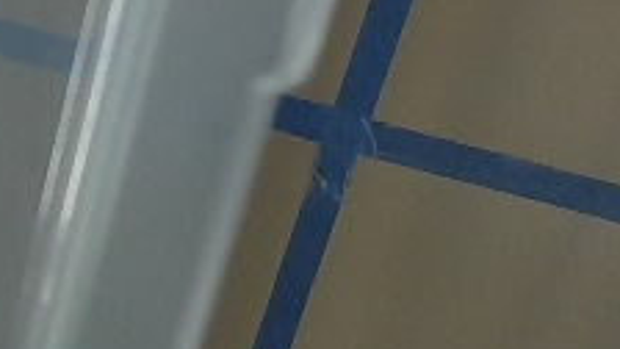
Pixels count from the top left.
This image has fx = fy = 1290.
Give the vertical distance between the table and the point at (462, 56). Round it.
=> 0 in
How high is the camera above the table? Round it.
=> 12 in
